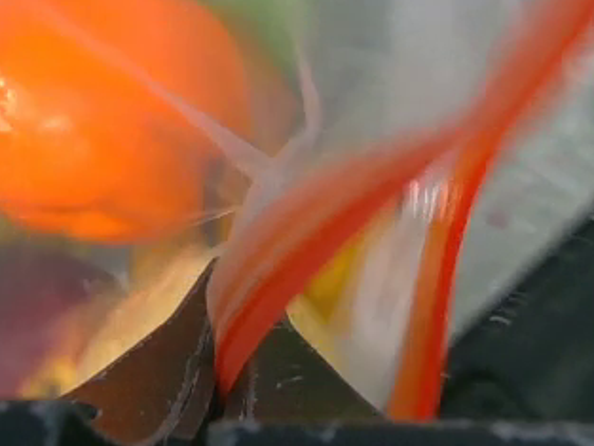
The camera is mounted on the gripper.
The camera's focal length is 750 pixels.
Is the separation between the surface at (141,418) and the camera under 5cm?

No

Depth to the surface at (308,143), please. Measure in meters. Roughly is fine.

0.32m

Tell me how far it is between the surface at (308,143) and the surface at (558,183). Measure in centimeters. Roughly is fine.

12cm

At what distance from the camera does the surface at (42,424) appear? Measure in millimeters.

36mm

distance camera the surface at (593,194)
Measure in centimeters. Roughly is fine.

34cm

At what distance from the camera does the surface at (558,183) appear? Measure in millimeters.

336mm

